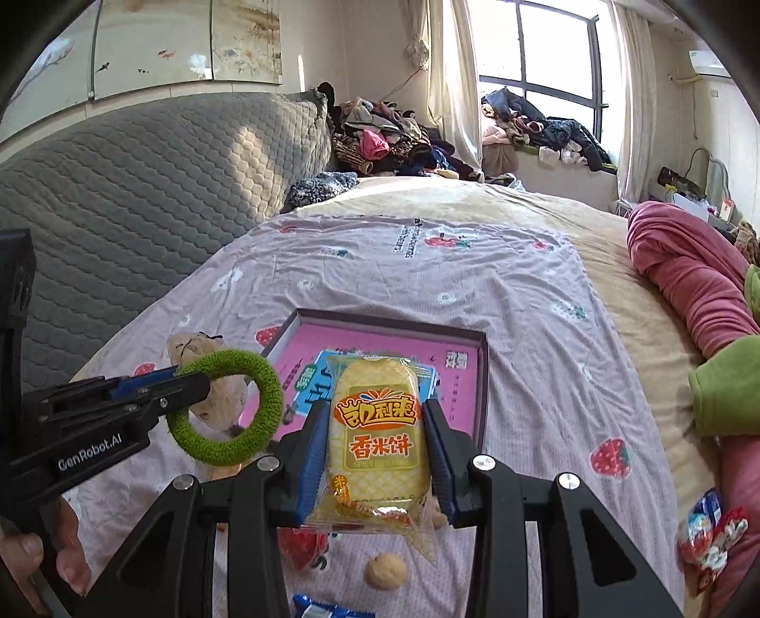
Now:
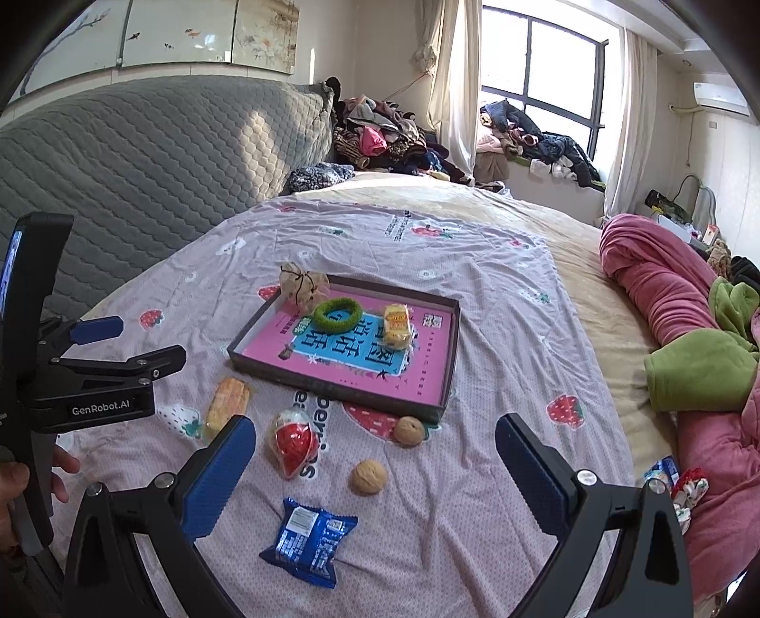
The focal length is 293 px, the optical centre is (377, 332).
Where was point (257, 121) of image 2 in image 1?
[247, 137]
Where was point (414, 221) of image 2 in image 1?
[427, 230]
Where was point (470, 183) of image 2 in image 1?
[480, 179]
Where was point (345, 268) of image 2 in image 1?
[351, 299]
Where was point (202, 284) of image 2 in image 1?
[197, 328]
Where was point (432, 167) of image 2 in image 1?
[439, 165]
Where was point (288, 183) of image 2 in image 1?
[288, 198]
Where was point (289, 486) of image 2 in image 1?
[299, 579]
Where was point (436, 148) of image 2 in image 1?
[440, 145]
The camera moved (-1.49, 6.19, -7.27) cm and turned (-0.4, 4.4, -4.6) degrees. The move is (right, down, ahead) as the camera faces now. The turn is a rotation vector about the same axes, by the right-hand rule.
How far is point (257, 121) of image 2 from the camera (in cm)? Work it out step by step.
In image 1: (247, 137)
Lens distortion: too large to triangulate
Estimated depth ≈ 89.6 cm
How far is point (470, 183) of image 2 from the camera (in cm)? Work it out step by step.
In image 1: (480, 179)
Lens distortion: too large to triangulate
Estimated depth ≈ 196.0 cm
